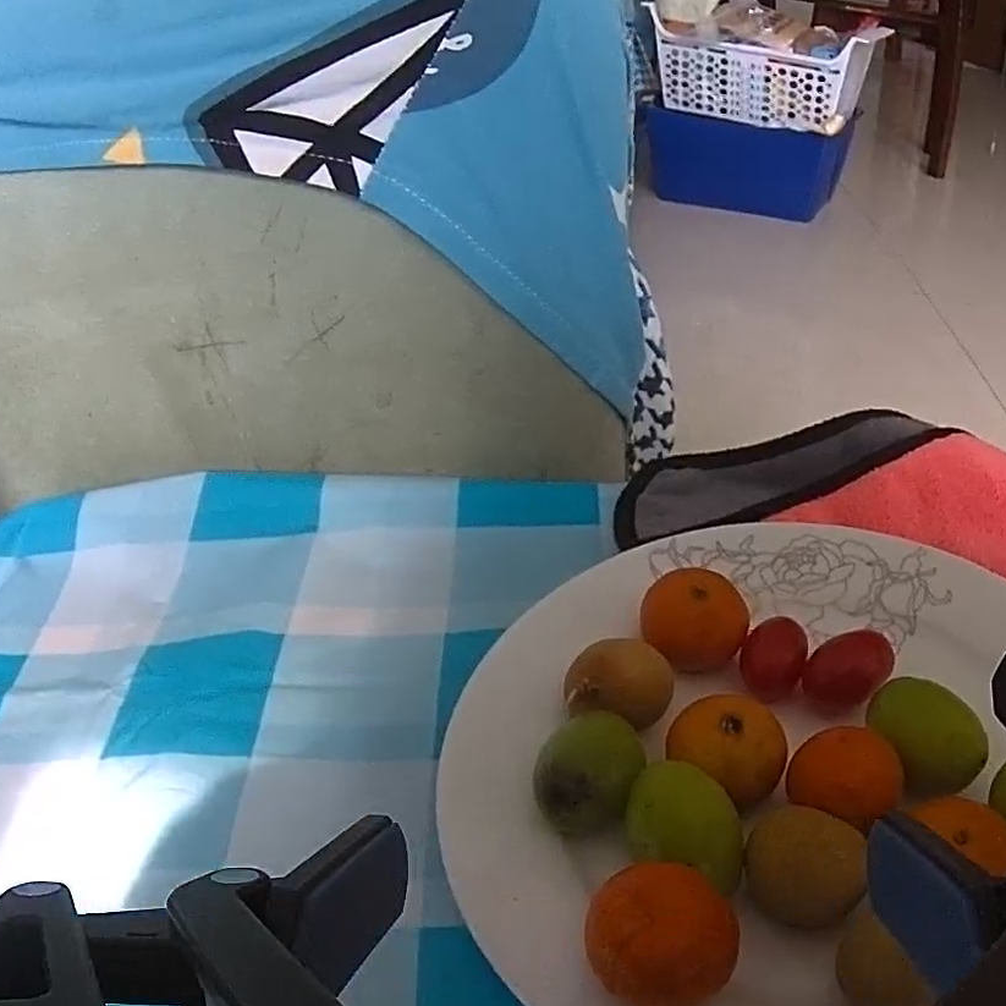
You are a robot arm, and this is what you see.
The estimated depth of the blue cover at (410, 49) from the camera is 258 millimetres.
The width across the tangerine at (661, 938) works out to 31 millimetres.
The depth of the tangerine at (661, 938) is 178 millimetres.
